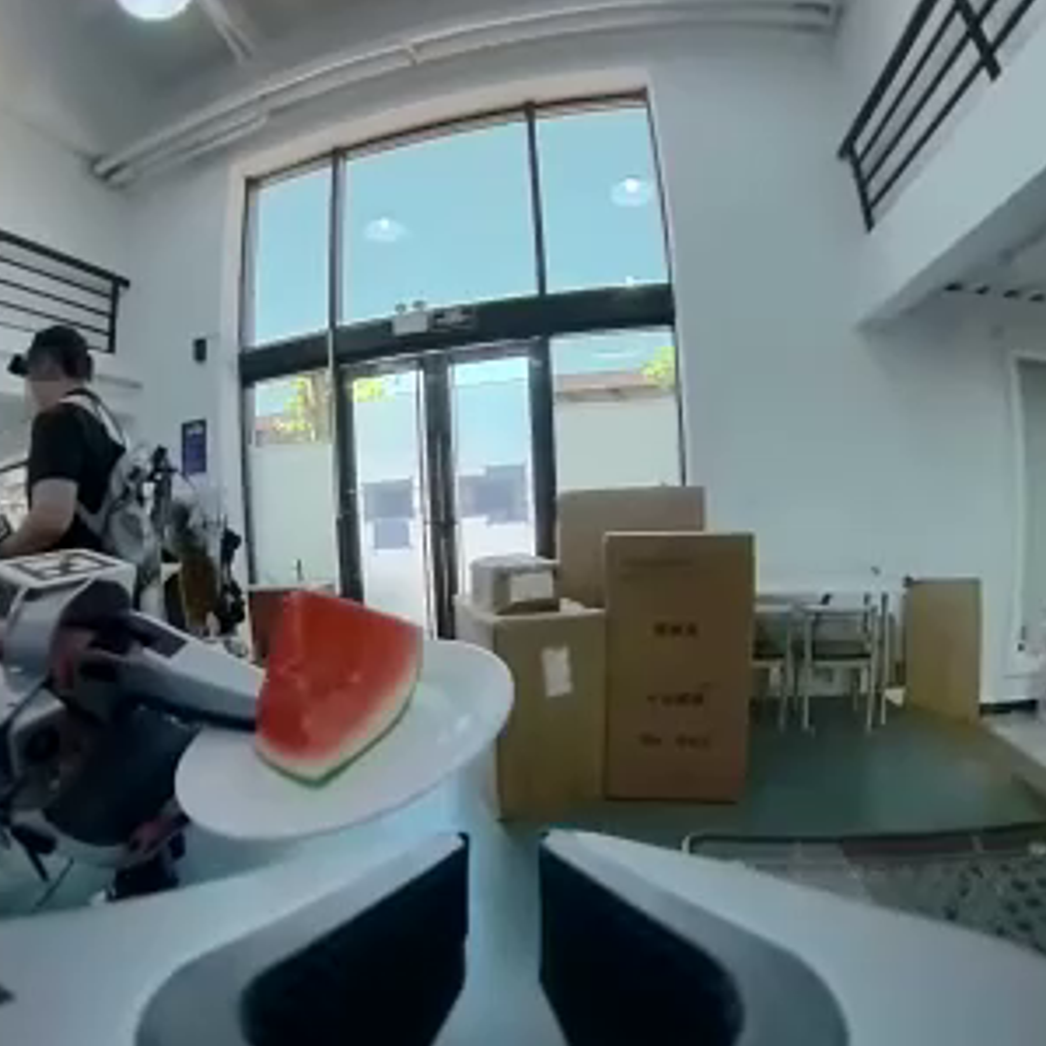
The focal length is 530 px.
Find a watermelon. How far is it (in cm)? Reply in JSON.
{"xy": [334, 680], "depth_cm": 20.4}
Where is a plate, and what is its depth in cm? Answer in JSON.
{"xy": [432, 718], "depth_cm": 21.2}
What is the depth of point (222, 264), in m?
3.901
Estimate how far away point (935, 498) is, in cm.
291.5
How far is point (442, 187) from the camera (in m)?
3.762
